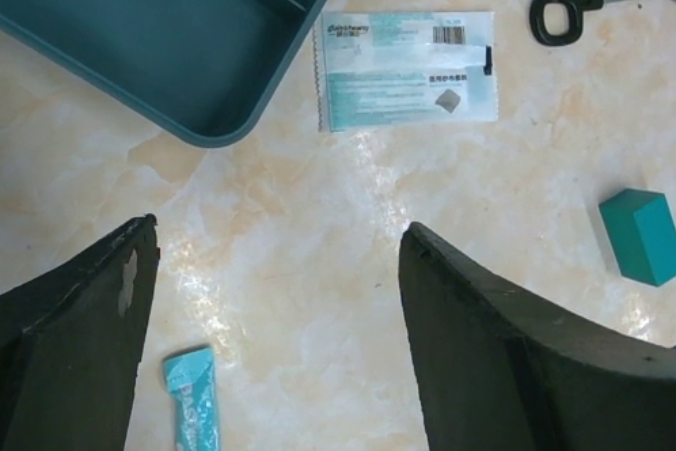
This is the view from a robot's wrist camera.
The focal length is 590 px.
What's the remaining forward stroke to the toy brick block @ <637, 212>? -> Approximately 10.9 centimetres.
How far left or right should I steer the arm to line up with the toy brick block @ <637, 212>? -> Maybe 20.5 centimetres right.
